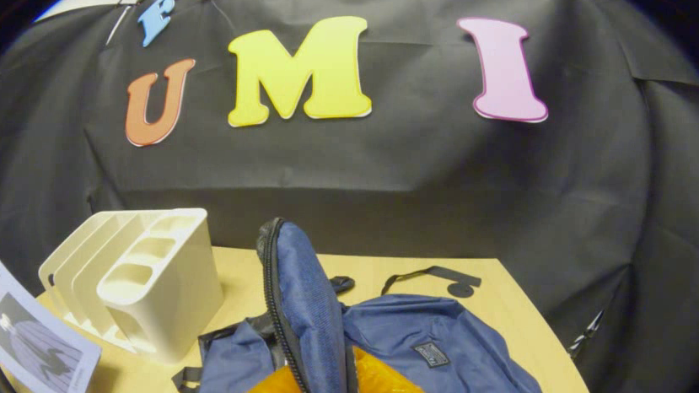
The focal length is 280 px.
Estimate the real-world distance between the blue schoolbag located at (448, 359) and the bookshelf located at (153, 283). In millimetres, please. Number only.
376

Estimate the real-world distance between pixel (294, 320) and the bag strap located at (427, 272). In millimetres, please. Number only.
483

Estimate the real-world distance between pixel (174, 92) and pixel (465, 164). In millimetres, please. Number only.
758

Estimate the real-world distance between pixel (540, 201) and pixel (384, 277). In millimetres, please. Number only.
393

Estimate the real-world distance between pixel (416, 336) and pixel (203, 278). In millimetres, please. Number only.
336

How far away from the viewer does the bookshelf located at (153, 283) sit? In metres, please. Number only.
0.248

